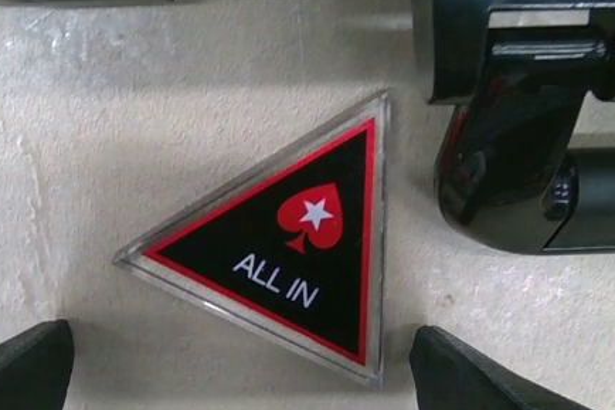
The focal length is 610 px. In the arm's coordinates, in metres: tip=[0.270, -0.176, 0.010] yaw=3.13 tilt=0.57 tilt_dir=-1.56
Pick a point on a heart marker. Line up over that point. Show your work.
Heart marker: at (269, 253)
Going straight down, the gripper lands at: (241, 335)
Error right in the image ~ 0.007 m
Error up in the image ~ 0.022 m
Image right, in the arm's axes = (cos(yaw), sin(yaw)) = (cos(3.13), sin(3.13)) = (-1.000, 0.012)
Image up, in the arm's axes = (-sin(yaw), cos(yaw)) = (-0.012, -1.000)
Move = error right * image right + error up * image up = 0.007 * (-1.000, 0.012) + 0.022 * (-0.012, -1.000) = (-0.007, -0.022) m
Goal = tip + move = (0.270, -0.176) + (-0.007, -0.022) = (0.263, -0.198) m
Distance to move = sqrt((-0.007)**2 + (-0.022)**2) = 0.023 m
Lined up before moving (within 0.02 m)? 0.023 >= 0.02, so no
